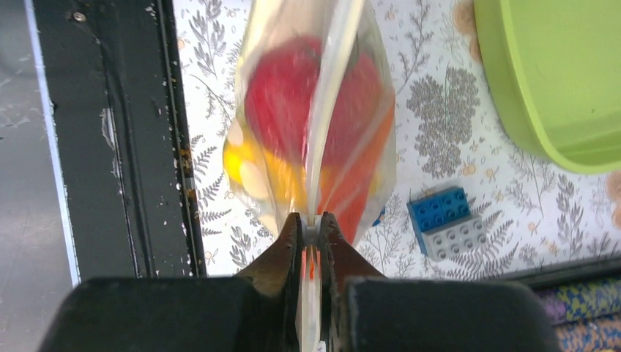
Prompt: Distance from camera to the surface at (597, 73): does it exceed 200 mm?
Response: yep

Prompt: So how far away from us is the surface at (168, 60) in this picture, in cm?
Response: Roughly 34.2 cm from the viewpoint.

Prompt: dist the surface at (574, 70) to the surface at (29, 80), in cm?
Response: Somewhere around 62.0 cm.

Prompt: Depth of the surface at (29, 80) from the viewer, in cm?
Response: I'd estimate 32.9 cm.

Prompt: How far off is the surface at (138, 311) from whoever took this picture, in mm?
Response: I'd estimate 32 mm.

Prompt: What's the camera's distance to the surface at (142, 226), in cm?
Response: Maybe 34.8 cm.

